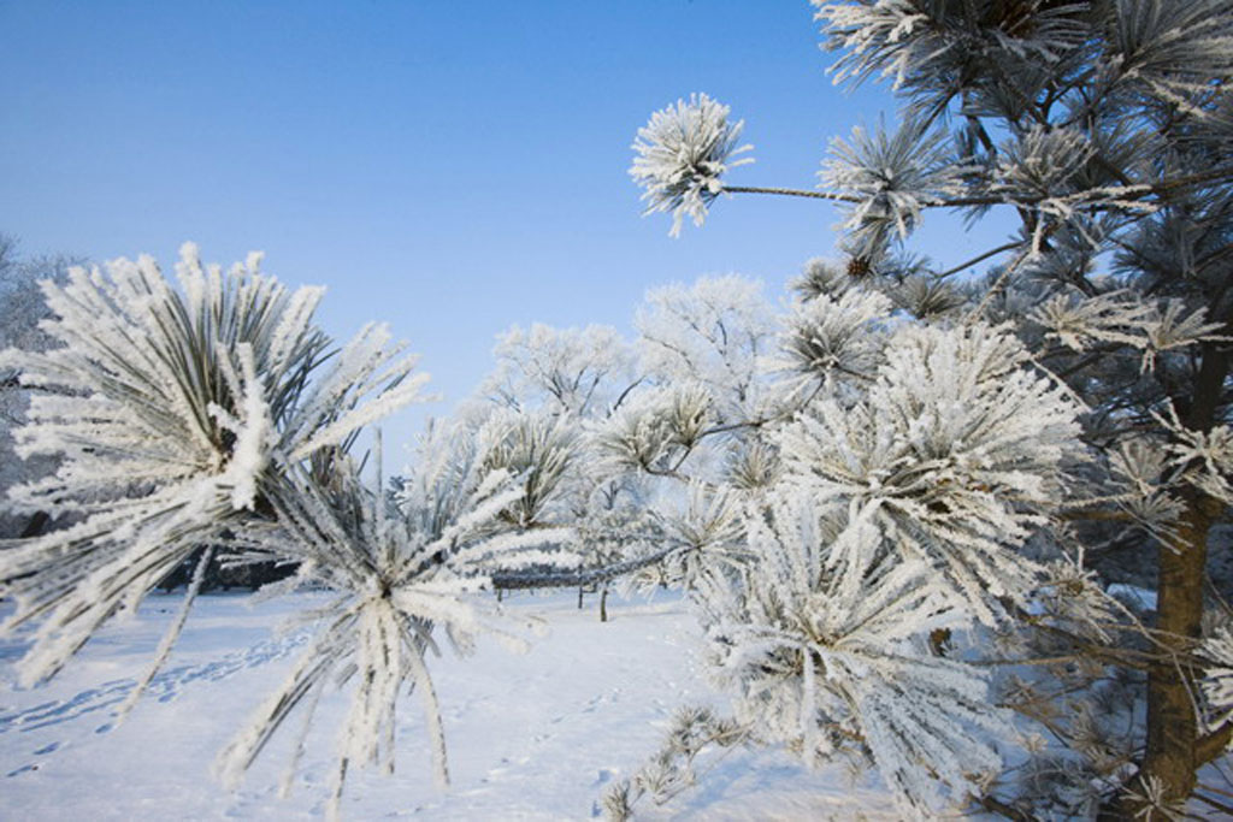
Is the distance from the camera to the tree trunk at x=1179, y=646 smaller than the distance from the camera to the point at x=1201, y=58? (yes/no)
no
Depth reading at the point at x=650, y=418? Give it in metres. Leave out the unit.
1.43
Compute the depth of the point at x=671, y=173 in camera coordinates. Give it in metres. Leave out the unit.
1.44
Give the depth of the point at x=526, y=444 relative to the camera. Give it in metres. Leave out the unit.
1.12
